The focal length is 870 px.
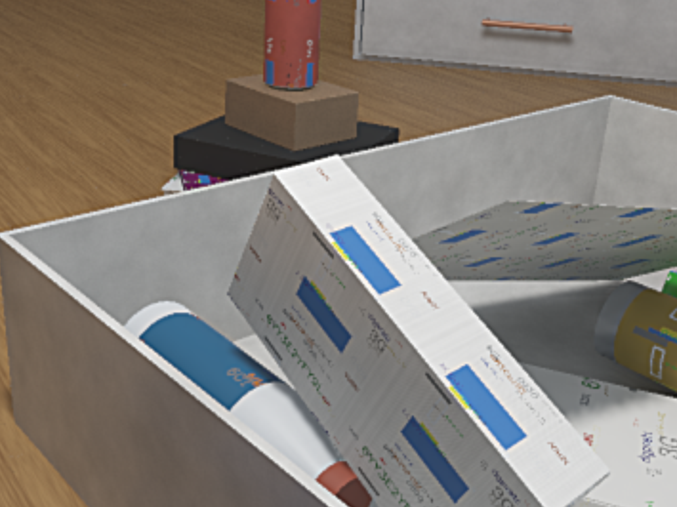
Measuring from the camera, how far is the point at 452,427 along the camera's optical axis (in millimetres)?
334

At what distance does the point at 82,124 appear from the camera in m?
1.07

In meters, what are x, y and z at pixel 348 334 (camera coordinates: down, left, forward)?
(0.034, -0.004, 0.368)

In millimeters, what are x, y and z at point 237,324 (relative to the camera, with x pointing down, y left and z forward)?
(49, 70, 604)

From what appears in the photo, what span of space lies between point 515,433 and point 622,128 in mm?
580

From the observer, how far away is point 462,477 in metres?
0.34

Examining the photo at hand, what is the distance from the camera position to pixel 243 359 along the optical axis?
450 mm

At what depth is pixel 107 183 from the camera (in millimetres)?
885

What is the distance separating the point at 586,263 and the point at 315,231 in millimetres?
322

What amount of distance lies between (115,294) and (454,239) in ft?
0.67

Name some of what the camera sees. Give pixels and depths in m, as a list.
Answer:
- can (292, 14): 0.789 m
- box (292, 113): 0.791 m

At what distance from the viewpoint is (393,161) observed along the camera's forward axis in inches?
25.80

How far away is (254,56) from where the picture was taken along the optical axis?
1.50 m

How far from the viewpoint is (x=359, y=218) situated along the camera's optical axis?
1.228 feet
